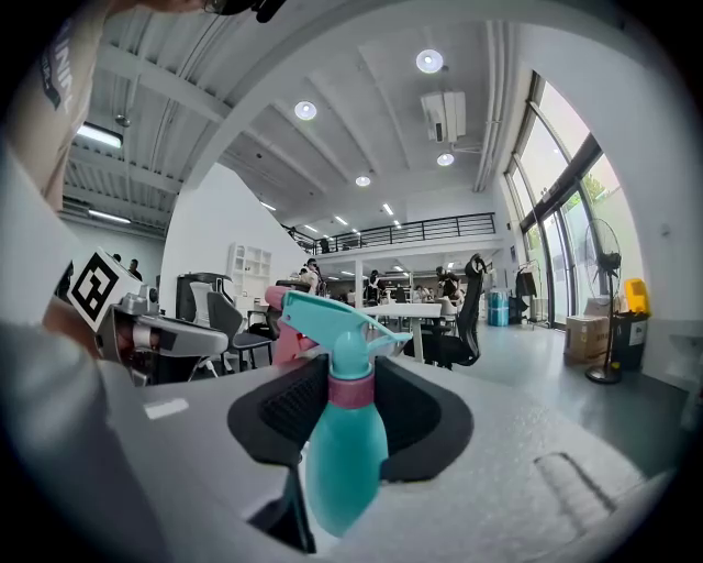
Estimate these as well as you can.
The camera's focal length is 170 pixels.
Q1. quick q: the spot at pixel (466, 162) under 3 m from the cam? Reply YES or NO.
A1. NO

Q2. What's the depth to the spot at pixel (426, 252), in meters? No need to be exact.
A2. Around 5.28 m

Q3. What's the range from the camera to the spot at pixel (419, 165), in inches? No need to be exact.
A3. Around 202 in

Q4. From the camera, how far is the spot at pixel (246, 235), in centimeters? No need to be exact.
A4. Around 338 cm

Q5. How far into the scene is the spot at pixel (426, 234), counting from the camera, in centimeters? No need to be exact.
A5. Around 546 cm

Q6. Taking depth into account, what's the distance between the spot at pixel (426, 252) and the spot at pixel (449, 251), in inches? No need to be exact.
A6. Around 30 in

